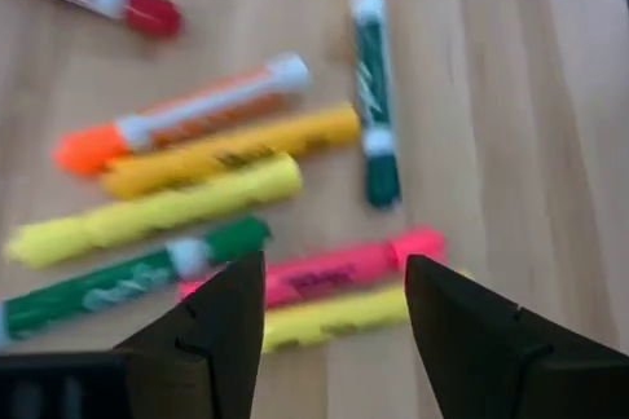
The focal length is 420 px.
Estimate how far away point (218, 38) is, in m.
0.220
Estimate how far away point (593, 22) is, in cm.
28.6
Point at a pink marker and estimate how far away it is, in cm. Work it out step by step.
Pixel: (325, 269)
Edges: (348, 248), (357, 283)
Apparent span = sqrt((357 - 348)**2 + (283 - 248)**2) = 36 px
Real span ~ 1.7 cm
Depth = focal length * real span / apparent span = 420 * 1.7 / 36 = 19.8 cm
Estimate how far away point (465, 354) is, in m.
0.077
